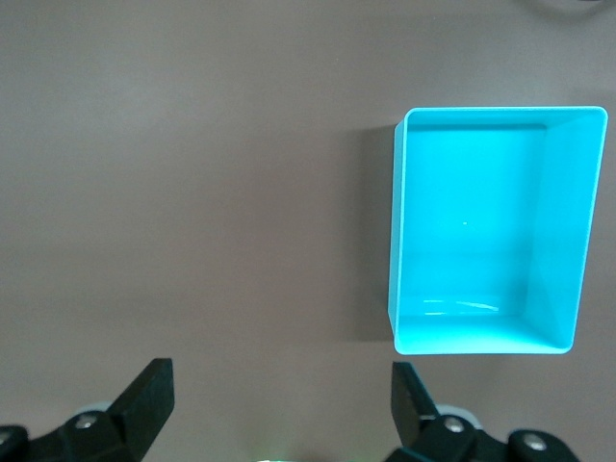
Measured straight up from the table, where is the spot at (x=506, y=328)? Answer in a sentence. Relative to the table, the height of the spot at (x=506, y=328) is 0.035 m.
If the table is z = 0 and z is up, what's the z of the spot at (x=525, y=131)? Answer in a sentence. The spot at (x=525, y=131) is 0.000 m above the table.
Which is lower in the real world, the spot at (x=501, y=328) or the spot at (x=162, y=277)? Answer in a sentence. Of the spot at (x=501, y=328) and the spot at (x=162, y=277), the spot at (x=162, y=277) is lower.
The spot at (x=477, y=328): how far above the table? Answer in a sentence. Measured up from the table, the spot at (x=477, y=328) is at 0.037 m.
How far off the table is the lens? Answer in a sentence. The camera is 0.560 m above the table.
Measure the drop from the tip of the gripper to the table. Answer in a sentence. The fingertips are 0.413 m off the table.
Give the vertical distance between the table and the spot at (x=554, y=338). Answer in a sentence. The spot at (x=554, y=338) is 0.075 m above the table.
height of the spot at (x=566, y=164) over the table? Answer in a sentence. The spot at (x=566, y=164) is 0.047 m above the table.
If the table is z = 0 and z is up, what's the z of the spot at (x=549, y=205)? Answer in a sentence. Relative to the table, the height of the spot at (x=549, y=205) is 0.026 m.
